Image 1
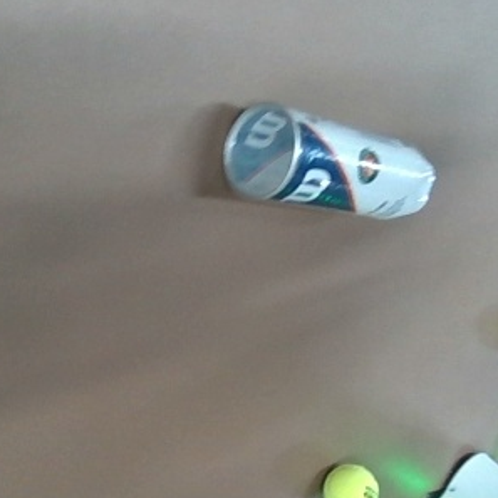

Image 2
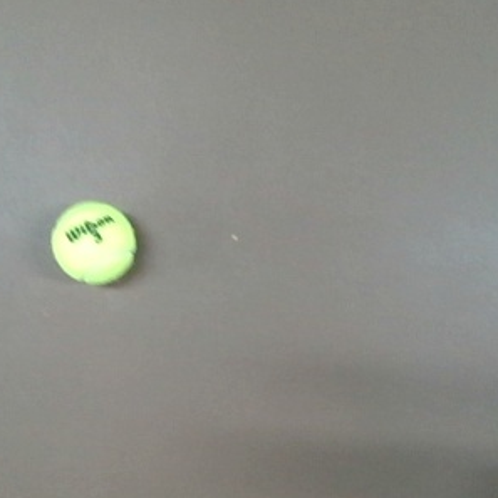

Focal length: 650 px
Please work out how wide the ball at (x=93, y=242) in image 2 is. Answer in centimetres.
Approximately 7.1 centimetres.
